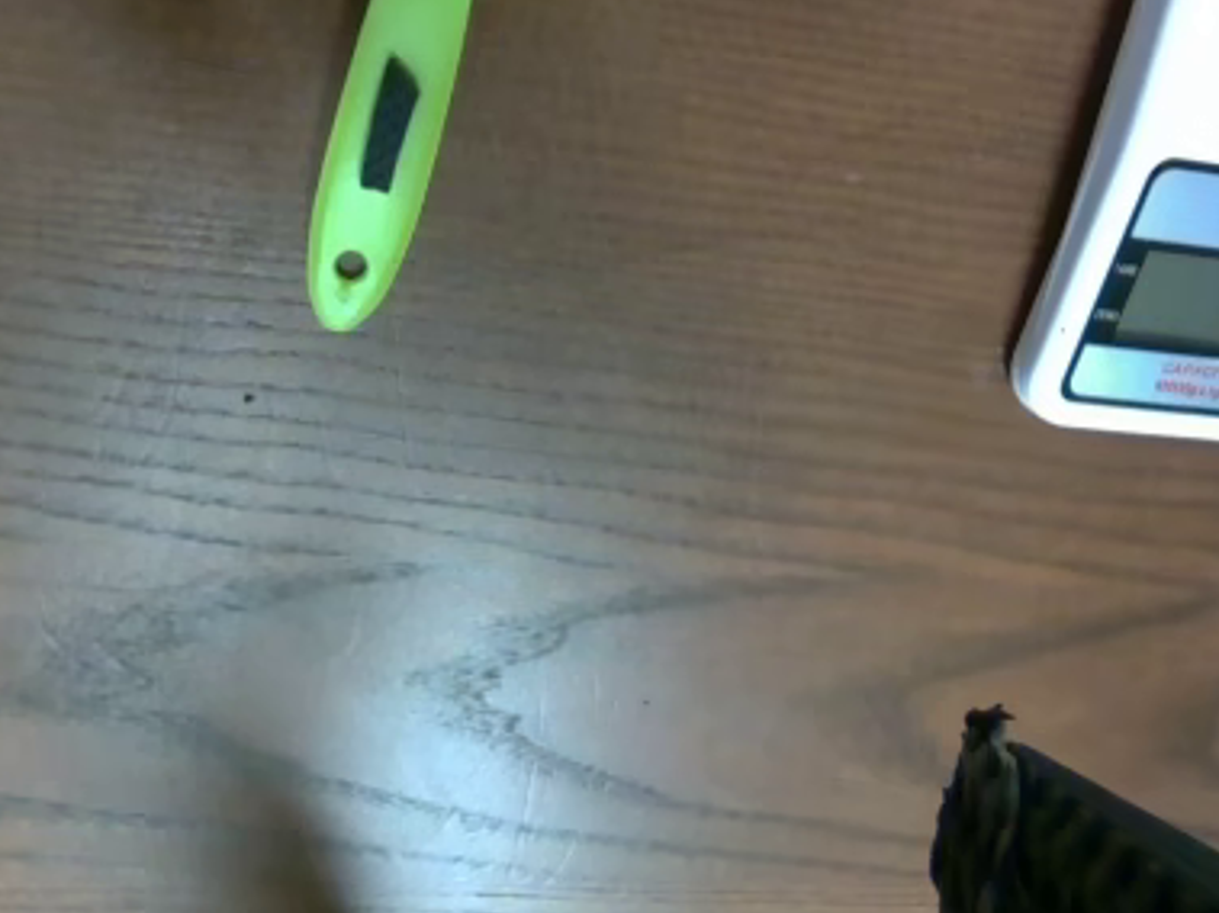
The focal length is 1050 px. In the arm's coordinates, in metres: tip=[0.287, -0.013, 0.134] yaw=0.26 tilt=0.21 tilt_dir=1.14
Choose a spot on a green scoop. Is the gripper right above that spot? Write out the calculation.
Green scoop: at (403, 75)
Going straight down, the gripper lands at: (371, 394)
Offset right in the picture: about 0.006 m
Offset up in the picture: about 0.067 m
Picture right, in the arm's axes = (cos(yaw), sin(yaw)) = (cos(0.26), sin(0.26)) = (0.966, 0.257)
Picture up, in the arm's axes = (-sin(yaw), cos(yaw)) = (-0.257, 0.966)
Move = offset right * picture right + offset up * picture up = 0.006 * (0.966, 0.257) + 0.067 * (-0.257, 0.966) = (-0.011, 0.066) m
Target = tip + move = (0.287, -0.013) + (-0.011, 0.066) = (0.276, 0.053) m
Distance to move = sqrt((-0.011)^2 + 0.066^2) = 0.067 m
Lined up (within 0.02 m)? 0.067 >= 0.02, so no
